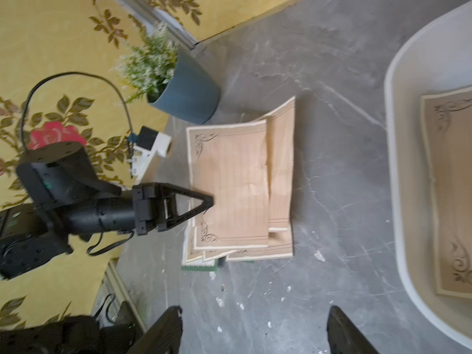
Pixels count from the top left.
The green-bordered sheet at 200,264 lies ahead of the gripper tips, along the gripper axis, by 24.6 cm.
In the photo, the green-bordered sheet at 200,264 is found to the left of the gripper.
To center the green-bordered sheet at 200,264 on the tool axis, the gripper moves 9.2 cm left and 20.4 cm down.
